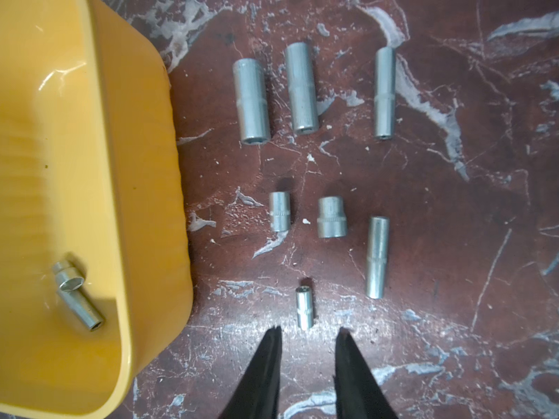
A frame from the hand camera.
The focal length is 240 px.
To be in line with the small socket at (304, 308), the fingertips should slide two millimetres to the left.
